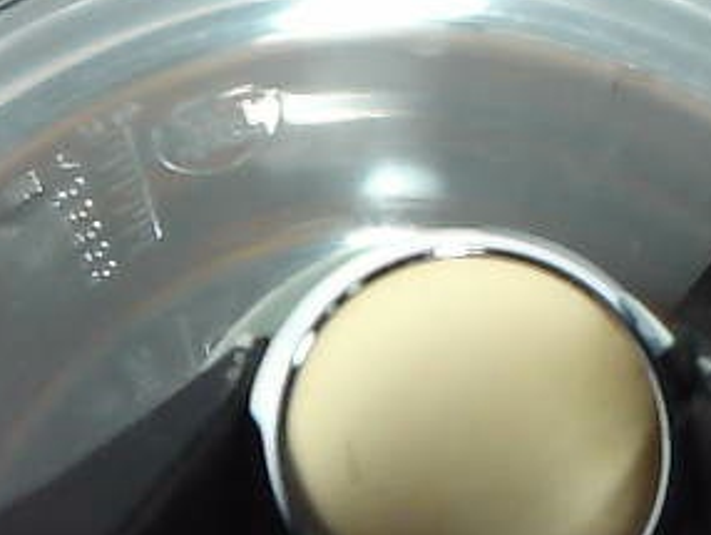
- Does the spot at pixel x=568, y=93 fall at a range of less than 20 inches from the camera?
- yes
- How far is the lid at x=403, y=43 from where the picture was taken? Reply in plain English.
- The estimated depth of the lid at x=403, y=43 from the camera is 8.4 inches.
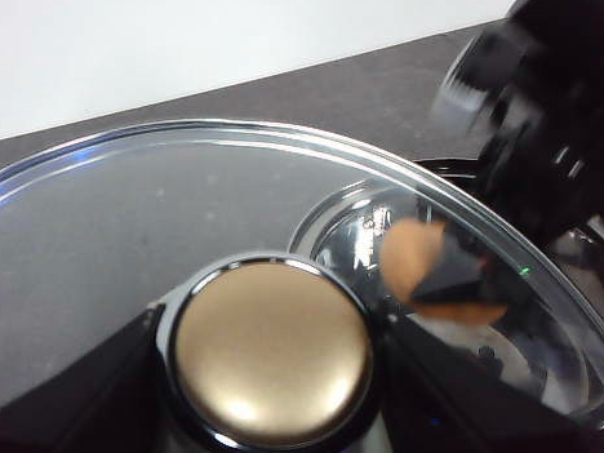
- Does the spot at pixel x=594, y=315 fall at a range of less than 13 inches from the camera?
- yes
- How far is the spot at pixel x=516, y=130 from where the picture was taken? Reply in plain English.
- The estimated depth of the spot at pixel x=516, y=130 from the camera is 12.3 inches.
